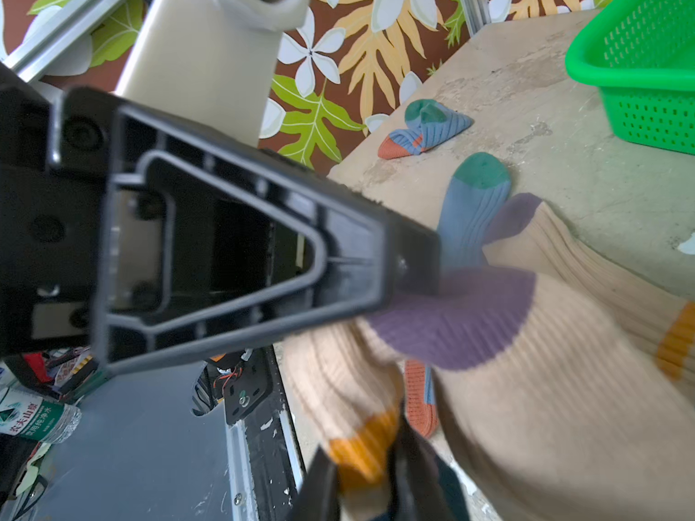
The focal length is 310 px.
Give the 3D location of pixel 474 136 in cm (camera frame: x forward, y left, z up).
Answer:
(45.6, -19.5, 17.5)

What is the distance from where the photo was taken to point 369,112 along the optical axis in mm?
702

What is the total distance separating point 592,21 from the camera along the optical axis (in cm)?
29.4

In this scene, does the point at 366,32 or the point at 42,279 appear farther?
the point at 366,32

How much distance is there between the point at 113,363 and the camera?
0.09 meters

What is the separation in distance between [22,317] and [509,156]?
1.484 feet

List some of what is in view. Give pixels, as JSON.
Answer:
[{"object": "striped sock", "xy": [543, 405]}]

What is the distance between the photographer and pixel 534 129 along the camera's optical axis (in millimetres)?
394

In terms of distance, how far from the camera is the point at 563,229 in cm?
29.1

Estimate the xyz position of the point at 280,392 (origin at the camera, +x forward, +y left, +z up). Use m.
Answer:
(0.390, 0.082, -0.154)

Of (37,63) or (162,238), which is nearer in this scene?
(162,238)

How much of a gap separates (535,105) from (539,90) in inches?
1.25

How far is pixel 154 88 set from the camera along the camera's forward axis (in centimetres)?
9.8

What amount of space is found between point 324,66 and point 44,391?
897 millimetres

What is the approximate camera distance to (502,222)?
0.33m

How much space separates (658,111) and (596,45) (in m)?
0.09

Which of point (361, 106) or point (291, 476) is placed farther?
point (361, 106)

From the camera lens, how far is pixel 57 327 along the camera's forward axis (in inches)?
3.64
